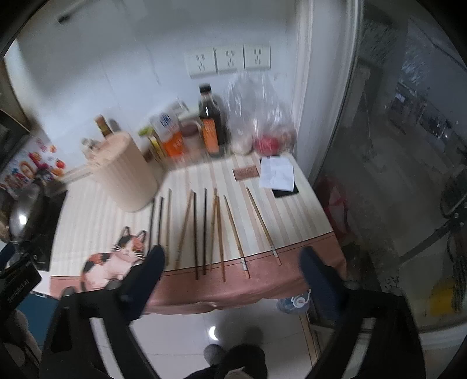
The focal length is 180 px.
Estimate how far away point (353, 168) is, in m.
0.498
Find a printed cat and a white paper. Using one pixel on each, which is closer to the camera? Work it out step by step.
Printed cat: at (102, 267), depth ~ 40.0 cm
White paper: at (276, 175), depth ~ 52.4 cm
Compare the depths: 40.0 < 52.4
Closer: printed cat
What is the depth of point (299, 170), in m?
0.548
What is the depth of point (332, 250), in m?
0.398
